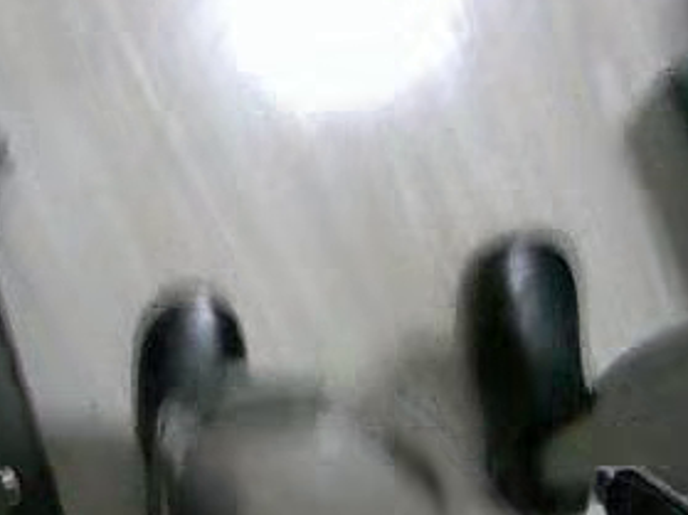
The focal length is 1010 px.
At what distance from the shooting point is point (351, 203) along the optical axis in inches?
24.53

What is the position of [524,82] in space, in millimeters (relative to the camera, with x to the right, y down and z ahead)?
(108, -104, 640)

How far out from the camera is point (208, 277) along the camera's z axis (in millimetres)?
605

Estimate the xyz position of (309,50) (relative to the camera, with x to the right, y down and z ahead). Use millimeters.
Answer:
(-21, -121, 613)

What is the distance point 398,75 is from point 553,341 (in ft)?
0.62

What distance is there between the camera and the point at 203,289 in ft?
1.98

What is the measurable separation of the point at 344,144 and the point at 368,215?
0.04 metres

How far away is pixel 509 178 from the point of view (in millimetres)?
642

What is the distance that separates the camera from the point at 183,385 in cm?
57.1

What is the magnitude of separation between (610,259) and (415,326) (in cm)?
13.2

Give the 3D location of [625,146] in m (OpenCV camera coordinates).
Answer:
(0.173, -0.067, 0.656)

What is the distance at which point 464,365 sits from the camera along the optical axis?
64.5 centimetres

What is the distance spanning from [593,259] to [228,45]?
0.27m

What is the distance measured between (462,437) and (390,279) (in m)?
0.11

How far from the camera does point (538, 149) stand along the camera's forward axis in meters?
0.65

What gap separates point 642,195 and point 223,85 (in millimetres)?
271

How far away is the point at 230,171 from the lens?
60.7 centimetres

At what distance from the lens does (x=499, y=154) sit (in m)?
0.64
